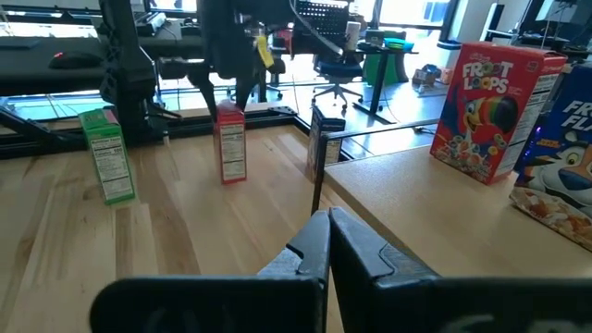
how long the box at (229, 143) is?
13.8 cm.
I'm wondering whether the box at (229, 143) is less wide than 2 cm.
No.
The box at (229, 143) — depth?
48.9 cm.
